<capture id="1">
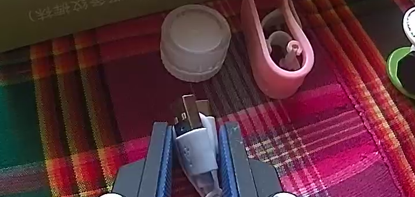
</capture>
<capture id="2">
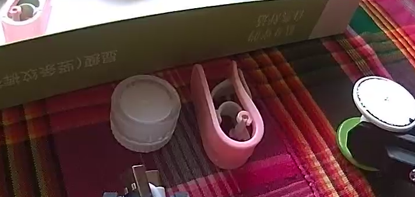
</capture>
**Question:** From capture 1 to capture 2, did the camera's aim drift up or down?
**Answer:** up

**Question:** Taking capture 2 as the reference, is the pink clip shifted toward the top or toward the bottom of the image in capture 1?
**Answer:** toward the top

